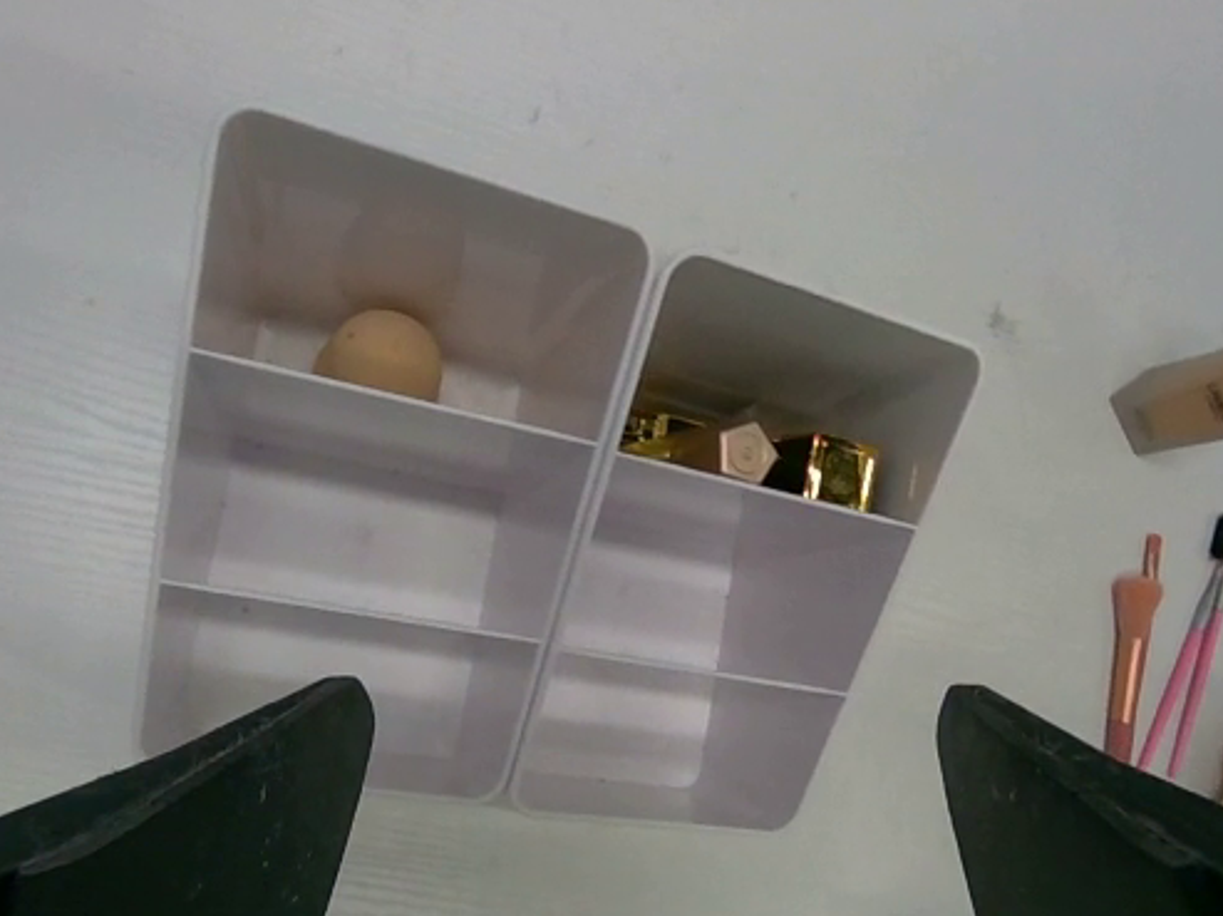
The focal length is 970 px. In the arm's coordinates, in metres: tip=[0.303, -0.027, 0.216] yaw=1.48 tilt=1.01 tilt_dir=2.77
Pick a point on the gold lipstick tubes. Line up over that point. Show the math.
Gold lipstick tubes: pixel (762, 450)
Where the gripper would land: (441, 671)
Error right in the image ≈ 0.067 m
Error up in the image ≈ 0.061 m
Image right, in the arm's axes = (cos(yaw), sin(yaw)) = (cos(1.48), sin(1.48)) = (0.091, 0.996)
Image up, in the arm's axes = (-sin(yaw), cos(yaw)) = (-0.996, 0.091)
Move = error right × image right + error up × image up = 0.067 × (0.091, 0.996) + 0.061 × (-0.996, 0.091) = (-0.055, 0.072) m
Target = tip + move = (0.303, -0.027) + (-0.055, 0.072) = (0.248, 0.045) m
Distance to move = √((-0.055)² + 0.072²) = 0.091 m
Lined up already (within 0.02 m)? 0.091 ≥ 0.02, so no
